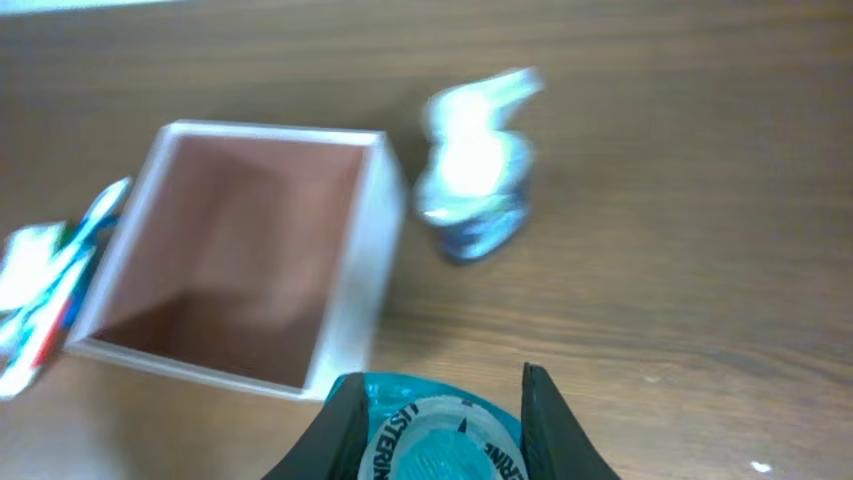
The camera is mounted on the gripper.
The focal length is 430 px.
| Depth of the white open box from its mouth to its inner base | 9 centimeters |
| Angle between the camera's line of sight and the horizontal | 66 degrees |
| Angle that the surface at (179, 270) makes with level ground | 86 degrees |
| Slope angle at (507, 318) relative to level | 0 degrees |
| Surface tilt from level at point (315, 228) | 1 degree |
